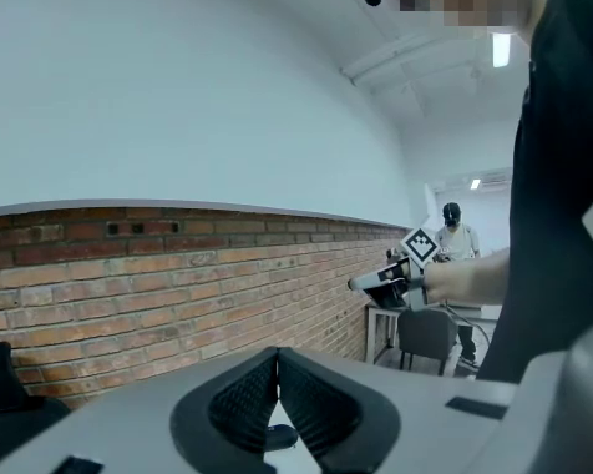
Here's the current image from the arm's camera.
**Where along the depth axis is the spot at pixel column 165, row 281, counting from the camera? Roughly is fine.**
51 cm.

**Work out whether the spot at pixel column 422, row 171 or the spot at pixel column 275, row 272 is the more distant one.**
The spot at pixel column 422, row 171.

**Give me the range from the camera to the spot at pixel column 379, row 250. Roughly is fine.**
183 cm.

**Find the distance between the spot at pixel column 290, row 401 and the camera. Roughly is fine.**
8 cm.

**Looking at this photo, is the spot at pixel column 132, row 182 farther from the camera than the spot at pixel column 212, row 112?**
No.

**For the log: distance between the spot at pixel column 165, row 281 and the spot at pixel column 132, row 182? Roughly is fine.**
32 cm.

